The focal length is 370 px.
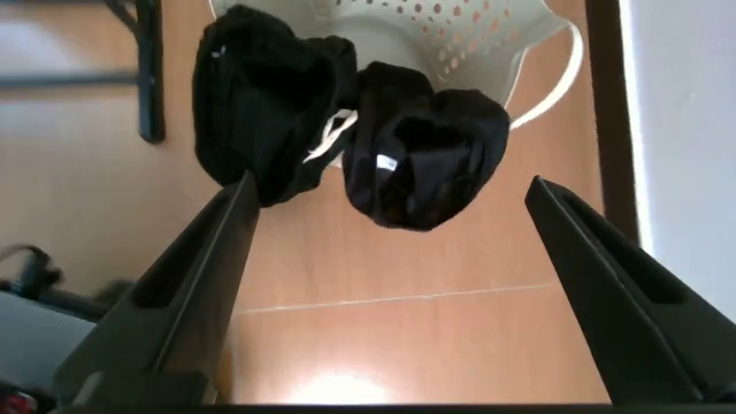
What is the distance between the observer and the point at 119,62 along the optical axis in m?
0.755

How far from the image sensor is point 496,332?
762mm

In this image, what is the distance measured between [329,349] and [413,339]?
0.168 meters

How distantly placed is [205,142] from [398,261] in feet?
1.467

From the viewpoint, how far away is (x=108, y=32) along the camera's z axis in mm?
759

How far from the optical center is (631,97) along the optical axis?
787 millimetres

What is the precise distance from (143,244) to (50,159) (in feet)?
0.820

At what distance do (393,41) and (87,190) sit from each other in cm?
68.7

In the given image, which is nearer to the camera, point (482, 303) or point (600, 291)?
point (600, 291)

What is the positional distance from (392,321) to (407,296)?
0.058m

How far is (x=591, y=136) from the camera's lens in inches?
32.44

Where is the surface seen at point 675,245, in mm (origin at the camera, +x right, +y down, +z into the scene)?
(599, 76, 721)

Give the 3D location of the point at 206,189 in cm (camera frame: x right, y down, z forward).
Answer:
(-32.3, -3.5, 74.7)

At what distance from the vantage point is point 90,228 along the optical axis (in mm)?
721

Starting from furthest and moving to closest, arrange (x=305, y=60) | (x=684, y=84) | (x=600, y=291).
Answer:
1. (x=684, y=84)
2. (x=305, y=60)
3. (x=600, y=291)

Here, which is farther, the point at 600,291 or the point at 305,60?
the point at 305,60

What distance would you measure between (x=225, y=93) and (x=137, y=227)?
45.0 centimetres

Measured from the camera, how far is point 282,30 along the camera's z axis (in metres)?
0.408

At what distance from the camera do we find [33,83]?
2.413 ft

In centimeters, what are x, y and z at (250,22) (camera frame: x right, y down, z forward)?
(-12.7, -19.9, 40.1)

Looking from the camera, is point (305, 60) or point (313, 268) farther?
point (313, 268)

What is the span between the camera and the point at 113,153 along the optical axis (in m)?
0.738

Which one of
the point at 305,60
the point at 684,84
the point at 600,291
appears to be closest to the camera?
the point at 600,291
